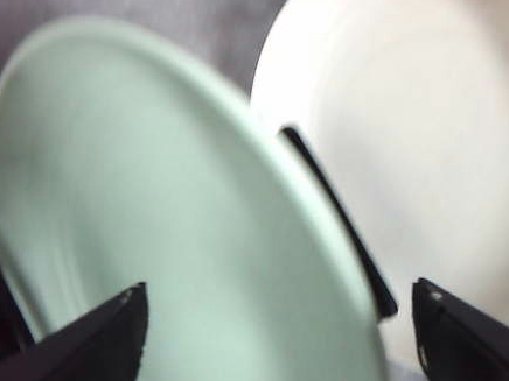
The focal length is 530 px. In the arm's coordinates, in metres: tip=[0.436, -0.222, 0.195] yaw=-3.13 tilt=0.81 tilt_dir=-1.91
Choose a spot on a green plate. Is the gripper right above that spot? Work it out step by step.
Green plate: pixel (192, 296)
Going straight down, the gripper lands at: (219, 348)
Offset right in the picture ~ -0.010 m
Offset up in the picture ~ 0.017 m
Picture right, in the arm's axes = (cos(yaw), sin(yaw)) = (cos(-3.13), sin(-3.13)) = (-1.000, -0.012)
Picture up, in the arm's axes = (-sin(yaw), cos(yaw)) = (0.012, -1.000)
Move = offset right * picture right + offset up * picture up = -0.010 * (-1.000, -0.012) + 0.017 * (0.012, -1.000) = (0.010, -0.017) m
Target = tip + move = (0.436, -0.222) + (0.010, -0.017) = (0.446, -0.239) m
Length of the move = sqrt(0.010**2 + (-0.017)**2) = 0.01972 m
Lined up (within 0.02 m)? 0.01972 < 0.02, so yes
